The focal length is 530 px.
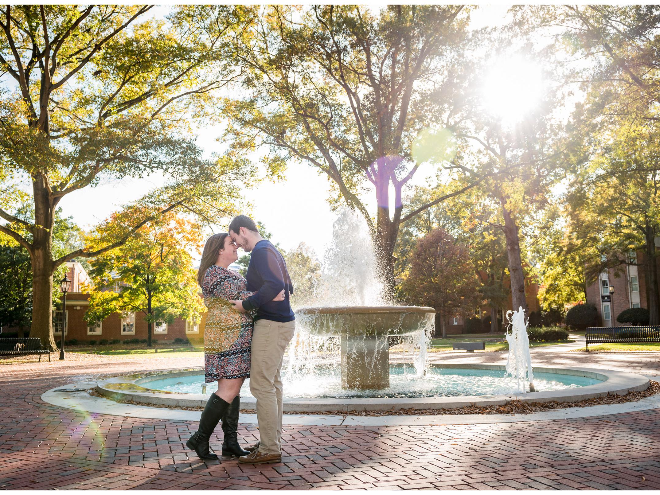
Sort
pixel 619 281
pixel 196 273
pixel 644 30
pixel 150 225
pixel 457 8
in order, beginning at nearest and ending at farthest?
pixel 644 30 < pixel 457 8 < pixel 150 225 < pixel 196 273 < pixel 619 281

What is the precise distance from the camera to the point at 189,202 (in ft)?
72.1

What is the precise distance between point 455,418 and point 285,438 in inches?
74.7

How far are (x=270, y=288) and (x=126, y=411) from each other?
356 cm

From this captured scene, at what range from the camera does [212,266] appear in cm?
417

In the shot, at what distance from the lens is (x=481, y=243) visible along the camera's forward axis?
40766 millimetres

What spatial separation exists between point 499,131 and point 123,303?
24509mm

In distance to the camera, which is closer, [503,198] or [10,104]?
[10,104]

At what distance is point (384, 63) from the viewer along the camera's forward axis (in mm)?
19719

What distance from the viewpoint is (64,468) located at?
3886 millimetres

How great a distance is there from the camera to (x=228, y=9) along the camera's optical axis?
19.6m

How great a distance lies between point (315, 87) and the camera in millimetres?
20631

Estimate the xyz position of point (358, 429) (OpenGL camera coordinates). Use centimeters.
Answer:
(28, -177, -511)

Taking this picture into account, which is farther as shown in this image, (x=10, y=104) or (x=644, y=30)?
(x=10, y=104)

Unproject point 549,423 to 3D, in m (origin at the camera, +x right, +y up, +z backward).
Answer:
(2.22, -1.78, -5.26)

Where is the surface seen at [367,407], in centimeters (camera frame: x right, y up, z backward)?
(43, -183, -598)

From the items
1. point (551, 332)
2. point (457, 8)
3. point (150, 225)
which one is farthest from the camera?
point (551, 332)

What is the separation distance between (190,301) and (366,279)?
80.0ft

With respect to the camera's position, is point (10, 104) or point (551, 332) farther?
point (551, 332)

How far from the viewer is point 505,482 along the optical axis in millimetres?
3314

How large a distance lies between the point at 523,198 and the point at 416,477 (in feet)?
64.0

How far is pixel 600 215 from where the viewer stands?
24.5 m

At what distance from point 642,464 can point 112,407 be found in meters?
5.80
